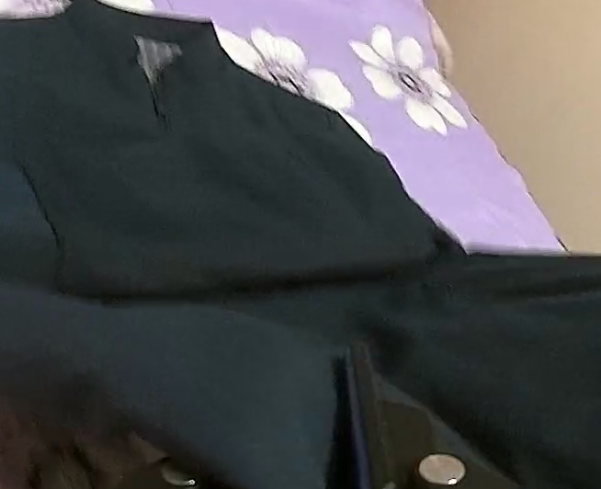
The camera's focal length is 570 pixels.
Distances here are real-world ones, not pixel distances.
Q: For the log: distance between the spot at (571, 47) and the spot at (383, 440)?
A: 142.2 centimetres or so.
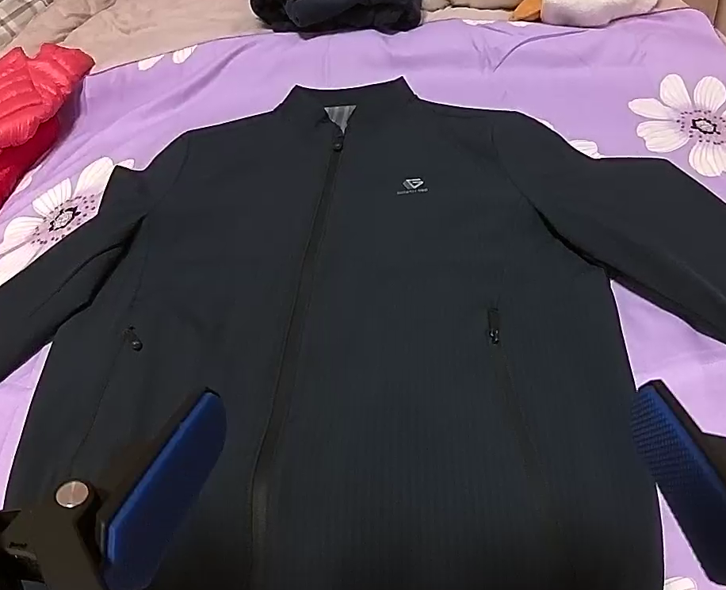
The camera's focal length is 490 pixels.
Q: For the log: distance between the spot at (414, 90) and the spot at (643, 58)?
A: 39.1 centimetres or so.
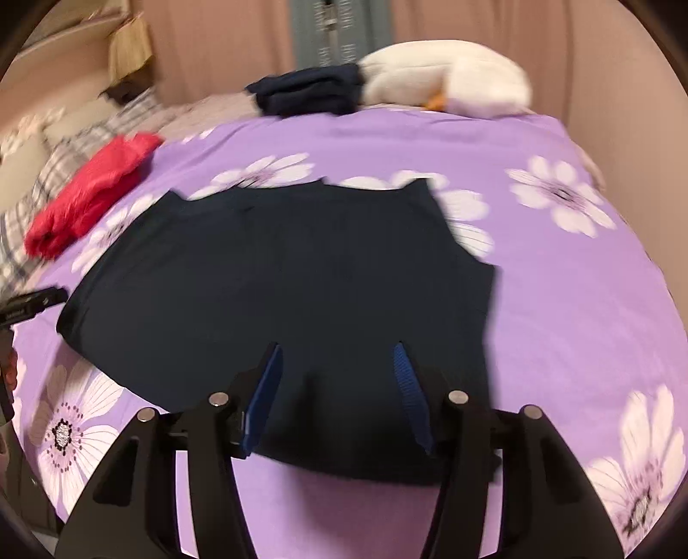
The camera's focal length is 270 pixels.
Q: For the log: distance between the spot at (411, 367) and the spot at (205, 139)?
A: 75.7 centimetres or so.
